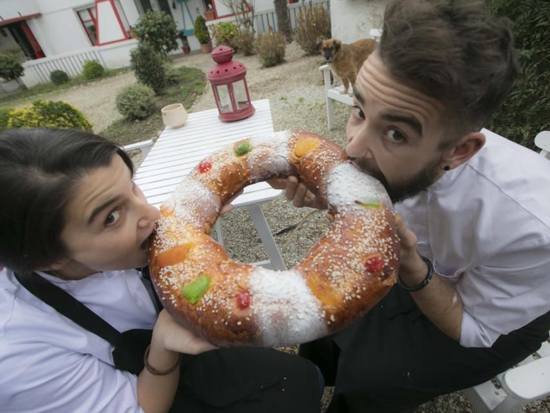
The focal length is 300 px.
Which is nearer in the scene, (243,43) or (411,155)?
(411,155)

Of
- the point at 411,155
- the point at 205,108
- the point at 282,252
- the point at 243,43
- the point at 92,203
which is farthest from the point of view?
the point at 243,43

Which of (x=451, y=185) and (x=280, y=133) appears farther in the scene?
(x=280, y=133)

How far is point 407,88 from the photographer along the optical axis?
105cm

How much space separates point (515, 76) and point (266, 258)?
108 inches

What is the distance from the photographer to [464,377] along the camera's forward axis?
1.50 metres

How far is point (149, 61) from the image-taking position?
28.2 ft

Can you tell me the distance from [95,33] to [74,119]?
14969mm

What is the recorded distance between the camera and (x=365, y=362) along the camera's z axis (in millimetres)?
1594

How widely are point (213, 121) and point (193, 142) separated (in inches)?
23.5

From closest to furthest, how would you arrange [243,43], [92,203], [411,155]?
1. [92,203]
2. [411,155]
3. [243,43]

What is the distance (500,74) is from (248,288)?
1.13 m

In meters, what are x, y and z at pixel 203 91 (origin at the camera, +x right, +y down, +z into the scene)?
(-2.17, -3.46, 8.90)

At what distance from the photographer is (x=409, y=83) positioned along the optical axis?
1039 millimetres

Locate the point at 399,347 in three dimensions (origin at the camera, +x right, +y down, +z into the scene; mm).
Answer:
(661, 752, 1590)

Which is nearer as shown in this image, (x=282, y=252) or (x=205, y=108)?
(x=282, y=252)

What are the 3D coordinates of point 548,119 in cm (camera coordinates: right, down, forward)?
(281, -90, 311)

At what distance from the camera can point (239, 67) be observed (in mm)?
3128

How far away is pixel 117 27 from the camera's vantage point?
50.9ft

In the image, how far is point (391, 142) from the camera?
3.85ft

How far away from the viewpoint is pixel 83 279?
1.19 metres

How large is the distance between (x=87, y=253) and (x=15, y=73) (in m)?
20.9

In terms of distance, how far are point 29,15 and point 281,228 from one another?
21.1 metres
